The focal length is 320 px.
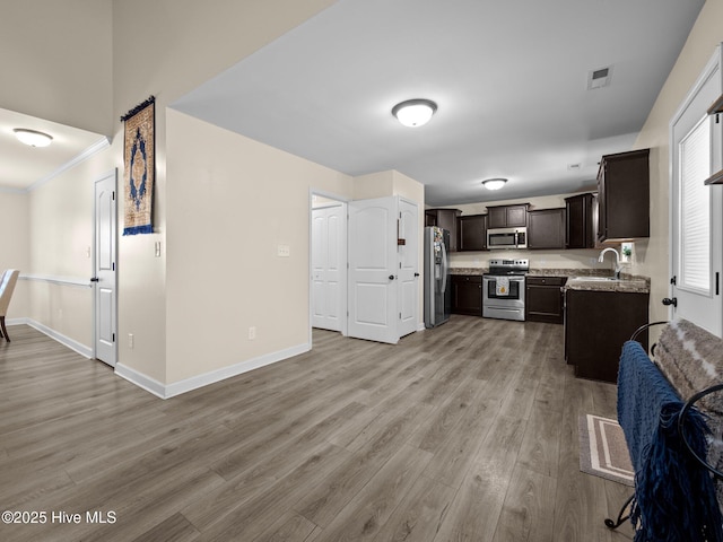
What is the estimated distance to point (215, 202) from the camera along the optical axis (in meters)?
3.13

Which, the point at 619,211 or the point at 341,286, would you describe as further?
the point at 341,286

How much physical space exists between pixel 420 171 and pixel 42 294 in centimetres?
651

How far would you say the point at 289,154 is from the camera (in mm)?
3926

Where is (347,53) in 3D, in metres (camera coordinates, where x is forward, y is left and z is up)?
(2.10, 0.09, 1.41)

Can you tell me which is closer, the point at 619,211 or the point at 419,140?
the point at 619,211

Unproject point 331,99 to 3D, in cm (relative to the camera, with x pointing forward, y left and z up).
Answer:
(270, 25, 143)

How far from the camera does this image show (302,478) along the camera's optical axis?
5.69ft

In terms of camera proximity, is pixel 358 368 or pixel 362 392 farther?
pixel 358 368

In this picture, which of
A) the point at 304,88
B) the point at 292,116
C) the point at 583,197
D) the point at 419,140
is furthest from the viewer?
the point at 583,197

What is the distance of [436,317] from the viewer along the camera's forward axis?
5754mm

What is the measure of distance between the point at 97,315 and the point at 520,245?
699 centimetres

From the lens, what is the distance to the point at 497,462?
1.86 meters

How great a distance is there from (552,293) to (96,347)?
23.3 feet

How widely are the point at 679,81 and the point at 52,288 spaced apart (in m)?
7.61

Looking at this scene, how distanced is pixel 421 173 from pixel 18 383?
17.3 ft

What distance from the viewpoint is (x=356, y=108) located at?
286 cm

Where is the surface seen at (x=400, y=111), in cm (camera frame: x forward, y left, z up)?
(281, -34, 139)

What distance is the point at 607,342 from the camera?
3.11 metres

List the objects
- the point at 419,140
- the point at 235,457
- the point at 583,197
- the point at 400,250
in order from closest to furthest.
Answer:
the point at 235,457 → the point at 419,140 → the point at 400,250 → the point at 583,197

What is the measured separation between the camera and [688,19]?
5.98ft

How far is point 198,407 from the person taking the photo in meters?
2.58

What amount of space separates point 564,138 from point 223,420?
4.28 meters
